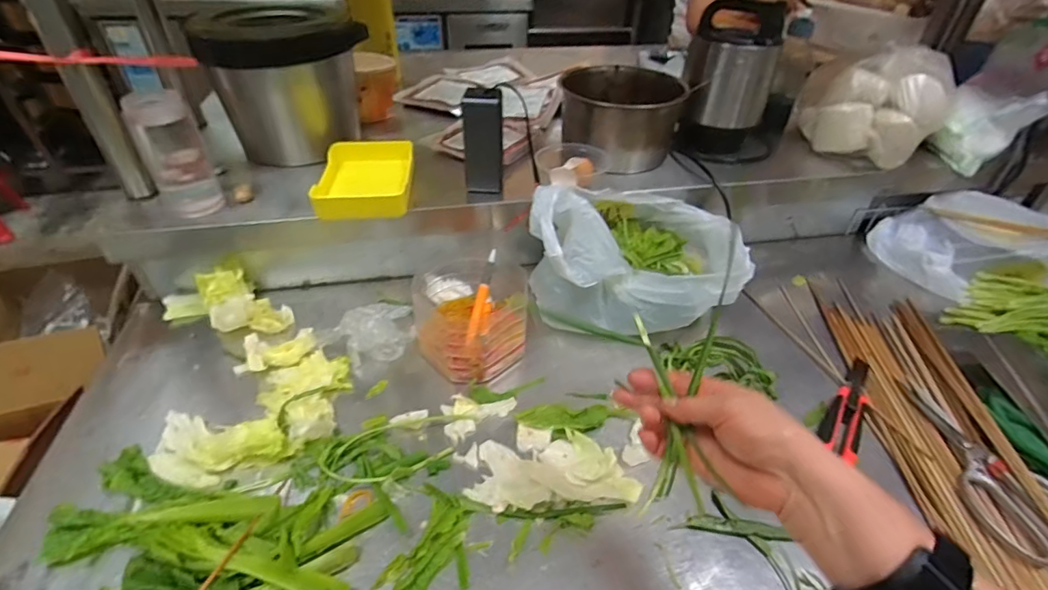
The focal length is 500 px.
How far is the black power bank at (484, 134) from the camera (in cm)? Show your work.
Opposite edges: (481, 87), (483, 194)
Real size ≈ 14.8 cm
Apparent size = √((483 - 481)² + (194 - 87)²) = 107 px
Depth = focal length × real size / apparent size = 500 × 14.8 / 107 = 69.2 cm
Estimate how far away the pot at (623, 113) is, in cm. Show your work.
Opposite edges: (561, 106), (685, 106)
Real size ≈ 19.9 cm
Apparent size = 685 - 561 = 124 px
Depth = focal length × real size / apparent size = 500 × 19.9 / 124 = 80.2 cm
